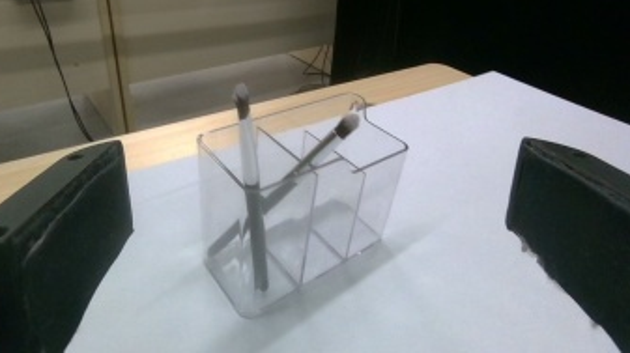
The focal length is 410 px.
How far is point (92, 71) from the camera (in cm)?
136.3
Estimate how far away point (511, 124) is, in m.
0.49
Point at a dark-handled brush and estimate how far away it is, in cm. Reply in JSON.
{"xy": [253, 213], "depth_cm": 20.3}
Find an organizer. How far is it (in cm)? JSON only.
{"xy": [341, 204], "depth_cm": 24.8}
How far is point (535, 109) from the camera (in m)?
0.53
